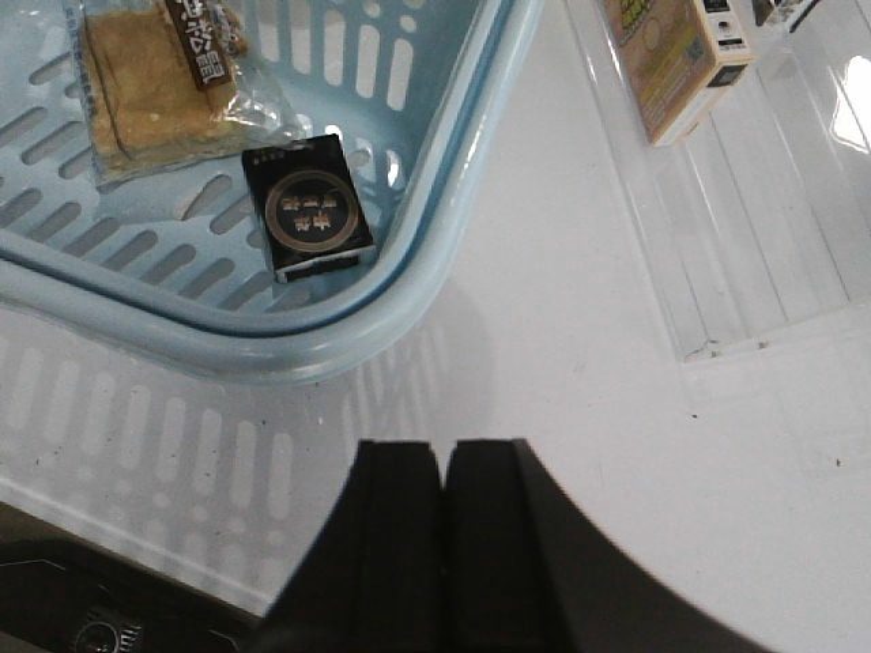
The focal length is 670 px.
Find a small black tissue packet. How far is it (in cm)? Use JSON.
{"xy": [306, 203], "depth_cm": 36.4}
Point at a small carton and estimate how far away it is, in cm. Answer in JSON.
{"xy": [685, 51], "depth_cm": 38.9}
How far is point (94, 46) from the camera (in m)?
0.350
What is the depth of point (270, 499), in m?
0.345
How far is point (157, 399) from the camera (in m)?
0.352
